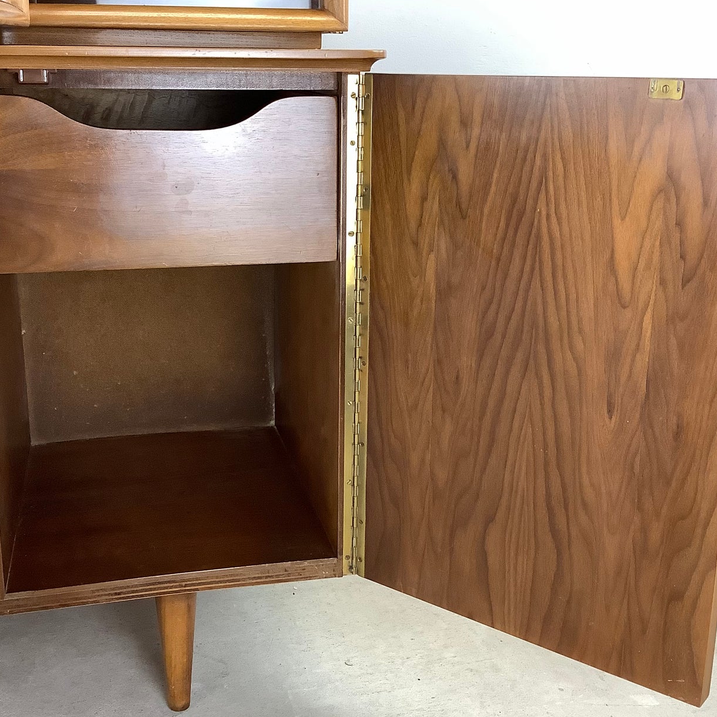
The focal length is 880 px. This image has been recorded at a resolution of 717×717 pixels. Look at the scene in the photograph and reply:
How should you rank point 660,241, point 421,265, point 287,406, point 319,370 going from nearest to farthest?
point 660,241 < point 421,265 < point 319,370 < point 287,406

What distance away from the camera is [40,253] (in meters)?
0.85

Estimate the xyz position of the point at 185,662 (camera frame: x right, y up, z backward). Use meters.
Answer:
(-0.21, -0.37, -1.07)

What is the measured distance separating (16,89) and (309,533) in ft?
2.11

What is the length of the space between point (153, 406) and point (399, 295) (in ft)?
2.23

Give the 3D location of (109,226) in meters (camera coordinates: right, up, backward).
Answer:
(-0.24, 0.13, -0.86)

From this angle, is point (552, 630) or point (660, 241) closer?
point (660, 241)

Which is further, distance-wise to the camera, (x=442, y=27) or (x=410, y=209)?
(x=442, y=27)

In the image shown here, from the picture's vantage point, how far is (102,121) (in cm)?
125

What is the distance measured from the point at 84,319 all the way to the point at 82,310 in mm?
15

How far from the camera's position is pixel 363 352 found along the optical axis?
980mm

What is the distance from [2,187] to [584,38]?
3.45 ft

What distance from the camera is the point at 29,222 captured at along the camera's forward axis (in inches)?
33.0

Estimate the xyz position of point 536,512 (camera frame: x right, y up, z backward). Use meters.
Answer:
(0.18, -0.16, -0.90)

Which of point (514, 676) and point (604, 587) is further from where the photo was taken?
point (514, 676)

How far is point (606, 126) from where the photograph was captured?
774mm

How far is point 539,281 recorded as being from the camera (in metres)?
0.84

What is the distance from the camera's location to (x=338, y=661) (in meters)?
1.21

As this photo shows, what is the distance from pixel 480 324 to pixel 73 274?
0.76m

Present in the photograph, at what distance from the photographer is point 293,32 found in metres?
0.91

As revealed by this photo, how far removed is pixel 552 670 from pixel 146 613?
0.60m

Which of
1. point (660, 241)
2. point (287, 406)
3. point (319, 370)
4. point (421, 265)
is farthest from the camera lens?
point (287, 406)

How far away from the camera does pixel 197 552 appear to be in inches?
42.2
